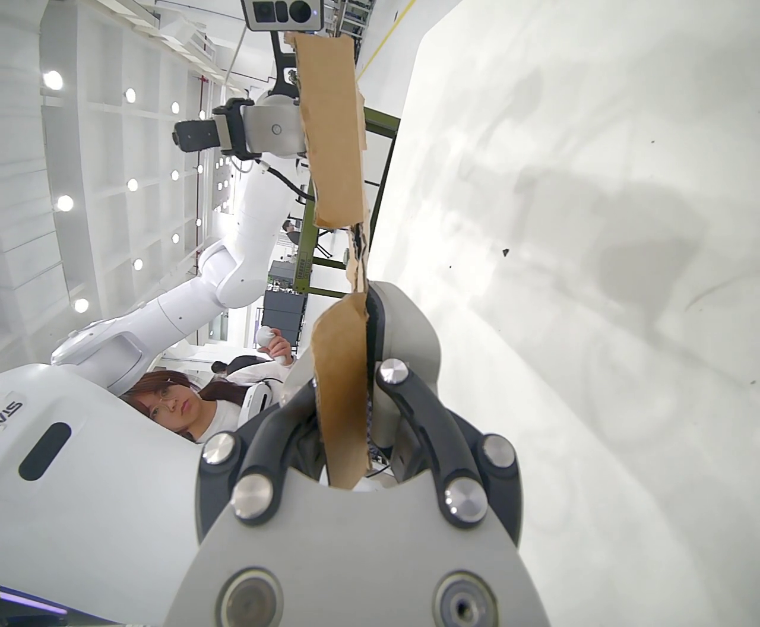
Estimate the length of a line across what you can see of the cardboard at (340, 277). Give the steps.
Real span ≈ 14.6 cm
Endpoints: (321, 36), (357, 481)
Span in the image = √((357 − 321)² + (481 − 36)²) = 446 px
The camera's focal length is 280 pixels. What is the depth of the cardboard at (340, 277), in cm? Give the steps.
Depth = focal length × real span / span in the image = 280 × 14.6 / 446 = 9.2 cm
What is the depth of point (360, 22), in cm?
380.8
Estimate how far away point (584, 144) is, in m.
0.20
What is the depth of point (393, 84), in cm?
251.7
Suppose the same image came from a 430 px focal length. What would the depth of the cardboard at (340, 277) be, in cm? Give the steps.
Depth = focal length × real span / span in the image = 430 × 14.6 / 446 = 14.1 cm
